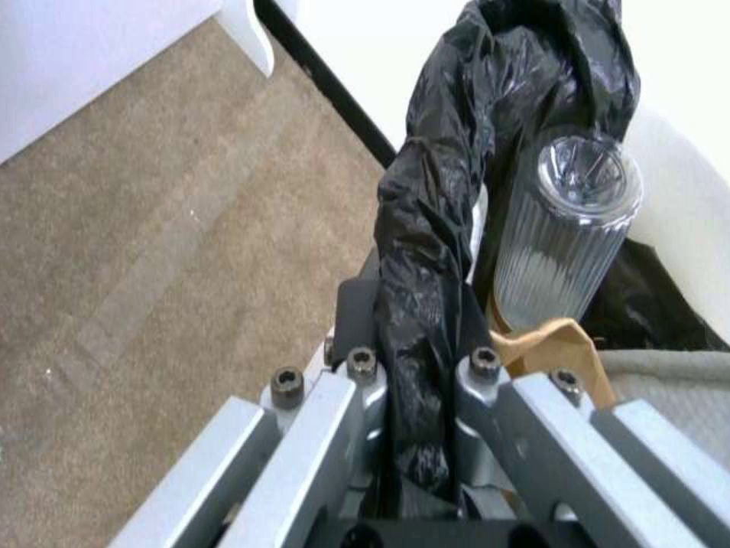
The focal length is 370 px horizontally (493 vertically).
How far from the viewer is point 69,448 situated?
40.9 cm

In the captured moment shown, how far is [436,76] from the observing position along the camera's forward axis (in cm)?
13.2

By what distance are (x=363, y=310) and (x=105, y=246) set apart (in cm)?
52.3

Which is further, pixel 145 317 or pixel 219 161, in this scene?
pixel 219 161

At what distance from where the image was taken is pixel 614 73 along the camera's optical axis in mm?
151

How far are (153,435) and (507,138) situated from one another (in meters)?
0.486

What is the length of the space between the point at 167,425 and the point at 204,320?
4.77 inches

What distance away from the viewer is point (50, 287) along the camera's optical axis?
445 millimetres

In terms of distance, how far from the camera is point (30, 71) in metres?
0.390

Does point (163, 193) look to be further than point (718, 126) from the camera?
No

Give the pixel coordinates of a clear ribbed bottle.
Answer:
[569, 229]

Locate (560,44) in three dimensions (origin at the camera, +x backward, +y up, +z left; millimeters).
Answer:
(-150, 70, -79)

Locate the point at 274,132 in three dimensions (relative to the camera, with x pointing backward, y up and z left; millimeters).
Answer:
(-768, 219, 188)

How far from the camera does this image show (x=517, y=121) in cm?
15.2

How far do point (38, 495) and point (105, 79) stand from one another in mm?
408

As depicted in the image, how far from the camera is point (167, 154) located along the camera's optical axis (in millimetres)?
599

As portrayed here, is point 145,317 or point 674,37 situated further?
point 674,37

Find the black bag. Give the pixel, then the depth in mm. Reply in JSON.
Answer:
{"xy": [426, 291], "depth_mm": 105}

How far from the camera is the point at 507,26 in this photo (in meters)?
0.151
